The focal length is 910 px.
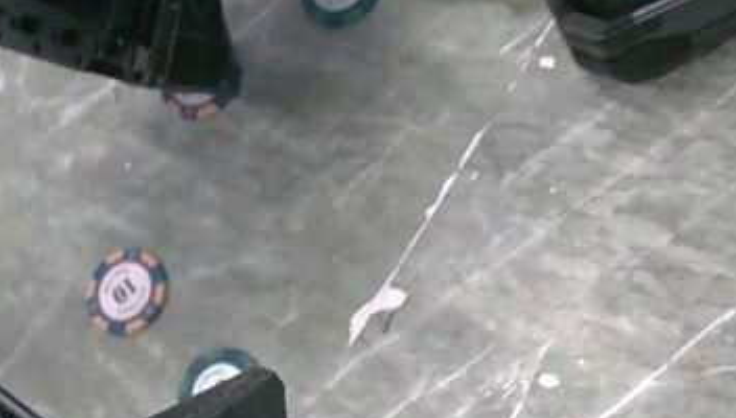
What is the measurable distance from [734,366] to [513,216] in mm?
114

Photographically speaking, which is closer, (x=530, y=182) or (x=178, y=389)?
(x=530, y=182)

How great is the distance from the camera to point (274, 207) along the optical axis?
0.44 metres

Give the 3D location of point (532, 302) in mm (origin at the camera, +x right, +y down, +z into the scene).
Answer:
(68, 39, 375)

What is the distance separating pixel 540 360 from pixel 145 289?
190mm

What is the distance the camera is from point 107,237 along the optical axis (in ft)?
1.53

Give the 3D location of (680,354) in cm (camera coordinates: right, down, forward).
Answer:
(12.3, 5.7, 34.3)

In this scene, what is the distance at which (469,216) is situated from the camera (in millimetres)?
397

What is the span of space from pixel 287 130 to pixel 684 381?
21.8cm

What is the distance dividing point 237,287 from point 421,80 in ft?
0.41

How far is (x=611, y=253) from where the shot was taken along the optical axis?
1.204 ft

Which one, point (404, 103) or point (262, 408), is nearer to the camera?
point (262, 408)

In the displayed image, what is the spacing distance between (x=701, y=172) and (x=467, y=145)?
0.10 meters

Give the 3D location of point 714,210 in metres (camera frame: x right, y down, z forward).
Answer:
(0.141, 0.000, 0.355)

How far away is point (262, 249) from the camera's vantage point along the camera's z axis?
0.43 meters

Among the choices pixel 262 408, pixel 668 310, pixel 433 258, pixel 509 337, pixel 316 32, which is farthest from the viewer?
pixel 316 32

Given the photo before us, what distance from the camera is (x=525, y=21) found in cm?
41.5

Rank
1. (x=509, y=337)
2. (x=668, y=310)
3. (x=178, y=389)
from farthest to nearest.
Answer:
(x=178, y=389) > (x=509, y=337) > (x=668, y=310)

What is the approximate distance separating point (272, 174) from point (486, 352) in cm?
13.5

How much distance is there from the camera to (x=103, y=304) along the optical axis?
455 millimetres

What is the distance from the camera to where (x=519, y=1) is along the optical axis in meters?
0.42

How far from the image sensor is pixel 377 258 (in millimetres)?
409
